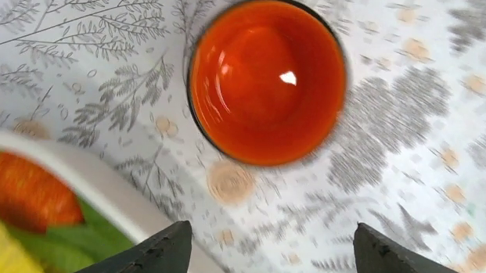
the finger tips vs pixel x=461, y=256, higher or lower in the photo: Higher
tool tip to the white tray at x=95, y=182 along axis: 0.053 meters
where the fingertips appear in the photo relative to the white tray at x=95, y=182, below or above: Below
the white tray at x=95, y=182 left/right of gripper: Left
